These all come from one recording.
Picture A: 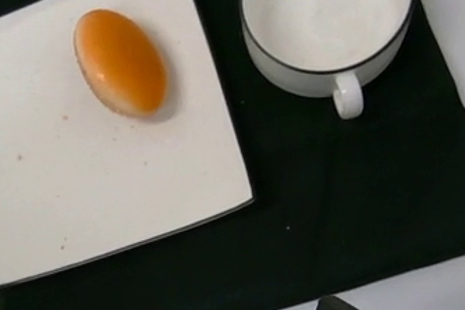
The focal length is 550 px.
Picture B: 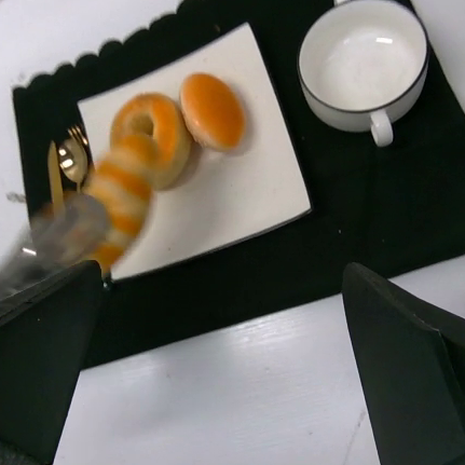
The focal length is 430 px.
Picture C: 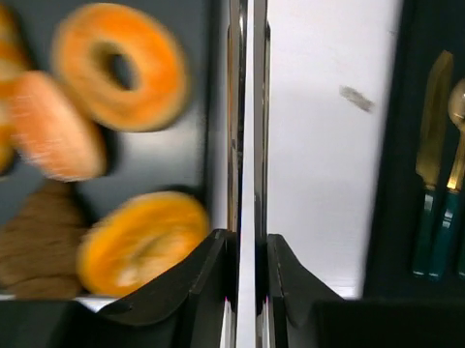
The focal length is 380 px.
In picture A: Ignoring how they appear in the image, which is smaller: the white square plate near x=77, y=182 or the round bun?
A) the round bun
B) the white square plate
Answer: A
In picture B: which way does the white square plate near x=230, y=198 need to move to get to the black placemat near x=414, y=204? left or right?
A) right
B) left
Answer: A
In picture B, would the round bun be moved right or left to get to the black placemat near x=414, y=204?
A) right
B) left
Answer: A
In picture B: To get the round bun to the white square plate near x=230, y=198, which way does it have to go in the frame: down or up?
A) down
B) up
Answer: A
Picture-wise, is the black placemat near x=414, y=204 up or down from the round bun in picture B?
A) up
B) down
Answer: B
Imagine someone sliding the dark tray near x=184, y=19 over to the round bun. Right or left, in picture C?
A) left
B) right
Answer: A
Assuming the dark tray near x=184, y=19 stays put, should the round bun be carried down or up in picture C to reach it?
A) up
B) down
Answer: A
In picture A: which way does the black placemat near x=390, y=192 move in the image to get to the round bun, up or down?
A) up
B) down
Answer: A
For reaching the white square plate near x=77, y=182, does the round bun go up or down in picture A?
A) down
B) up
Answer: A
